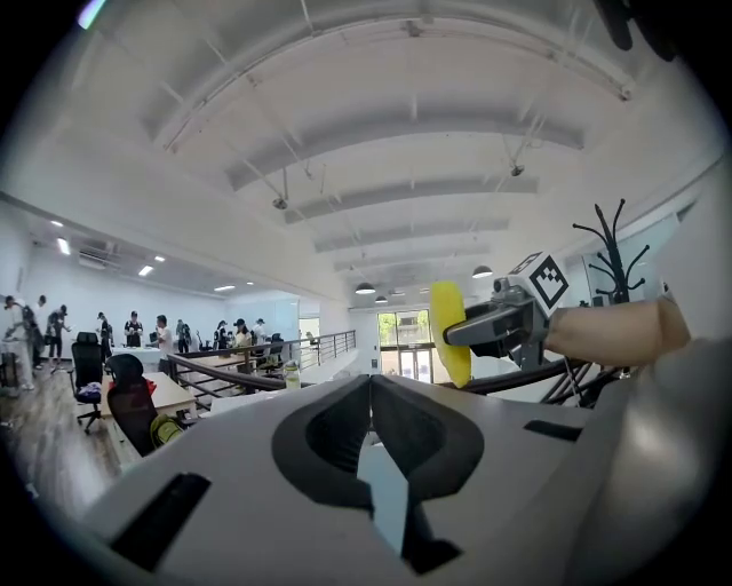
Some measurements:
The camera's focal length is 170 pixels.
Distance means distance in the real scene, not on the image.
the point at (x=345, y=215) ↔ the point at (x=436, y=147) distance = 2.27 m
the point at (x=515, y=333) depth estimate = 0.18 m
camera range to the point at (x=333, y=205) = 3.32 m
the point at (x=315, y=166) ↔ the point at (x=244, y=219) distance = 1.53 m
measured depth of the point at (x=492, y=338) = 0.18 m
